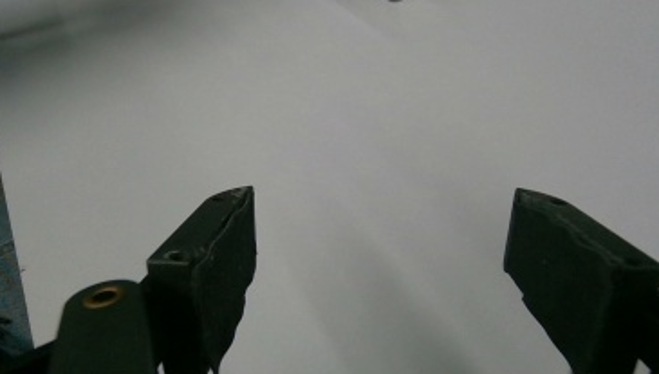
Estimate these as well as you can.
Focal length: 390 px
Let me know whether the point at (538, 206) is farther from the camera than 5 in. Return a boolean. false
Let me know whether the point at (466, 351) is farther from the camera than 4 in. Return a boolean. true
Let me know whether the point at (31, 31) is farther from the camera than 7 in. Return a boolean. true
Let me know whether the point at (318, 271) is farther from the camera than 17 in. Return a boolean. false
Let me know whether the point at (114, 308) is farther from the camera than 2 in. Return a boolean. true
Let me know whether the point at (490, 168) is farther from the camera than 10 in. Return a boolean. false
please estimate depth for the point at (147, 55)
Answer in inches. roughly 13.0 in
